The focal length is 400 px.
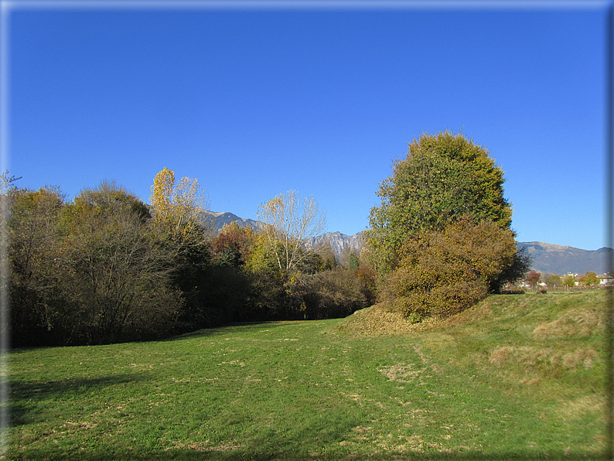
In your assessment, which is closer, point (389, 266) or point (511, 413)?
point (511, 413)

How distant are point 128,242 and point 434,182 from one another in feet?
57.9

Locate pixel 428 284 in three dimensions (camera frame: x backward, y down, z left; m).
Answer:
(-19.55, 2.66, -6.02)

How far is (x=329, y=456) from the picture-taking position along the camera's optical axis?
6324 millimetres

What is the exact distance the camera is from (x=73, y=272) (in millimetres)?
20047

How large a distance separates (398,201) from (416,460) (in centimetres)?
1861

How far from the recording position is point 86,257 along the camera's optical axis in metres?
21.0

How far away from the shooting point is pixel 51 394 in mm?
9172

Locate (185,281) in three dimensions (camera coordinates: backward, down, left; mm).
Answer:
(-30969, 4026, 9536)

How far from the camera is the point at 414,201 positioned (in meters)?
22.6

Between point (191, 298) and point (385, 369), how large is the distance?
21.7 metres

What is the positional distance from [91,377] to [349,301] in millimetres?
34731

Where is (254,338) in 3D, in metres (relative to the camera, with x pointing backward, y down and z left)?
(-22.28, 6.08, 2.98)

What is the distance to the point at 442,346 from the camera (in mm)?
13859

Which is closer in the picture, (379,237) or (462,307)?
(462,307)

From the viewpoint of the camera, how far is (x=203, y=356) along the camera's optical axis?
15.5 metres

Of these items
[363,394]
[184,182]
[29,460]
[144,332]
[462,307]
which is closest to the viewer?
[29,460]

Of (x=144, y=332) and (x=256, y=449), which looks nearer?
(x=256, y=449)

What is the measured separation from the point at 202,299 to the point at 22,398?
25638mm

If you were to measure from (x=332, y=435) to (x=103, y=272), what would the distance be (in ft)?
59.8

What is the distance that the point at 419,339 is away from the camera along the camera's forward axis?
648 inches

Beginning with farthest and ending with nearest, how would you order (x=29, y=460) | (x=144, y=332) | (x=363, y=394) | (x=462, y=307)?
(x=144, y=332), (x=462, y=307), (x=363, y=394), (x=29, y=460)

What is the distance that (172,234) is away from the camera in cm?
3070
